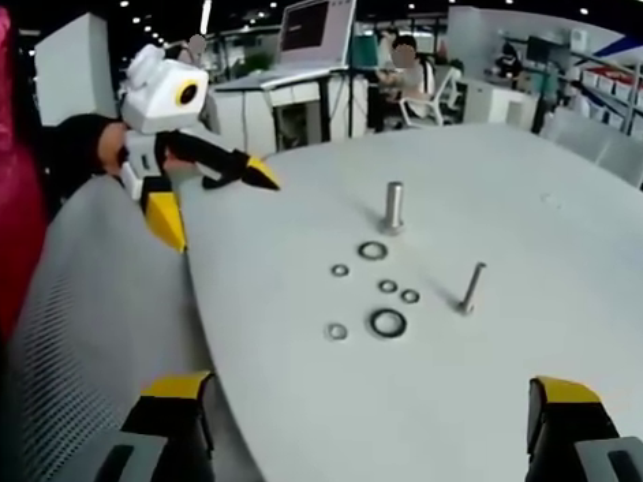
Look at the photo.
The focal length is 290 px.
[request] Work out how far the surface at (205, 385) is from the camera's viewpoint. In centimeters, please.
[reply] 8.8
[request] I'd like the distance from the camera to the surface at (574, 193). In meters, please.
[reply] 0.448
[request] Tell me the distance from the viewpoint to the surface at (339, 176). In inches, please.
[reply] 19.9
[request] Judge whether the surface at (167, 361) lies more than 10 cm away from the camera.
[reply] yes
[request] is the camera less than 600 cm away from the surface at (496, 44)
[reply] yes
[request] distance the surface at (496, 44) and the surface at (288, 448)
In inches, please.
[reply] 171.5
